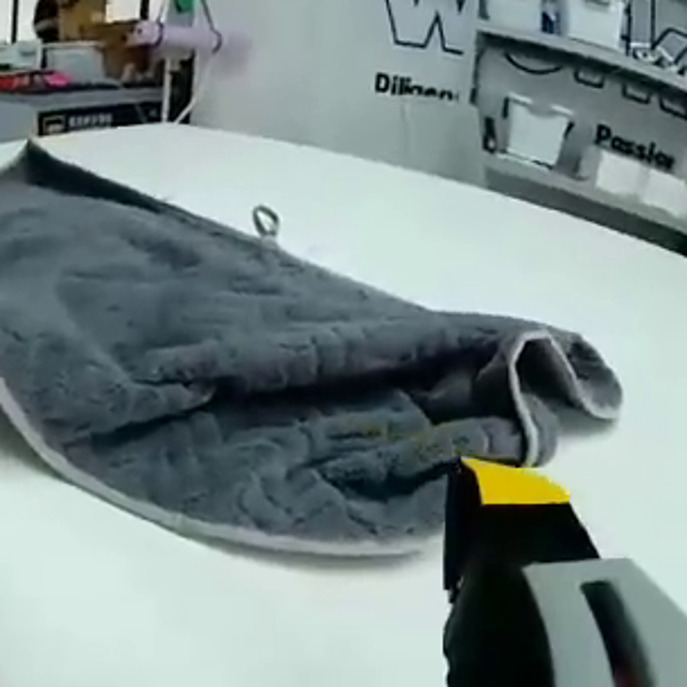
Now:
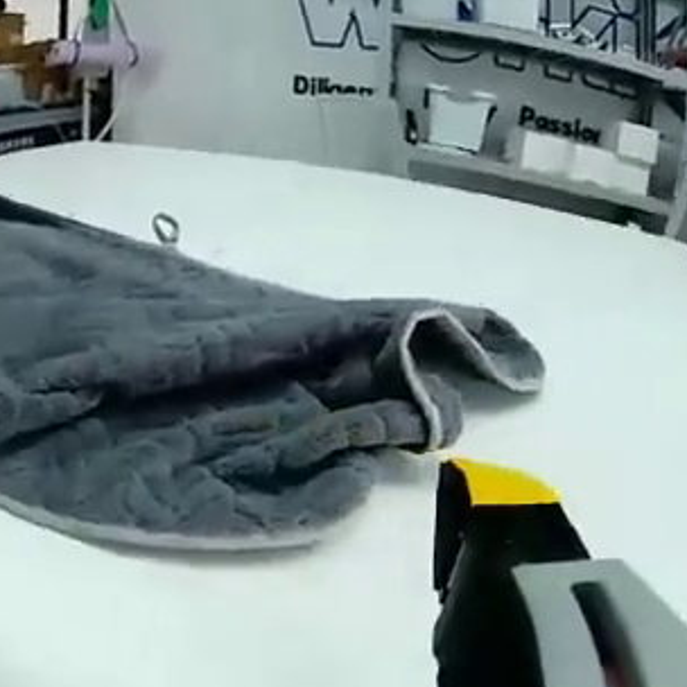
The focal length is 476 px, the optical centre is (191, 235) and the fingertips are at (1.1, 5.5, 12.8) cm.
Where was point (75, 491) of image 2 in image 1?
[187, 487]
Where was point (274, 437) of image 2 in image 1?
[384, 444]
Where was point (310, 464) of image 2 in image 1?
[418, 474]
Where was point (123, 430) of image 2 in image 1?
[235, 427]
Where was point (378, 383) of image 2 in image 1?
[479, 398]
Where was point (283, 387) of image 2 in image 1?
[389, 395]
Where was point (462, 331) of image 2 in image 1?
[560, 355]
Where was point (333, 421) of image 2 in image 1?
[441, 433]
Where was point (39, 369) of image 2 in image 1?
[150, 359]
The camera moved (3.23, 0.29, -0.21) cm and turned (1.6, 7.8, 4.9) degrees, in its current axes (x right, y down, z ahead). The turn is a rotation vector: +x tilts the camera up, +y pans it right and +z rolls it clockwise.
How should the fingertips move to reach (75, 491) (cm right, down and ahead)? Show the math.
Match in image 1: (187, 487)
Lens distortion: too large to triangulate
Depth ≈ 17.8 cm
Right of the camera ≈ -4.9 cm
Down from the camera ≈ 10.9 cm
From the fingertips = (right, down, depth) - fingertips = (-4.9, 10.9, 17.8) - (1.1, 5.5, 12.8) = (-6.0, 5.4, 5.0) cm
Between the fingers? no
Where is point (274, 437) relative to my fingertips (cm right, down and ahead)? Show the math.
Match in image 1: (384, 444)
Lens distortion: too large to triangulate
Depth ≈ 20.1 cm
Right of the camera ≈ 3.8 cm
Down from the camera ≈ 9.2 cm
From the fingertips = (right, down, depth) - fingertips = (3.8, 9.2, 20.1) - (1.1, 5.5, 12.8) = (2.7, 3.7, 7.3) cm
Between the fingers? no
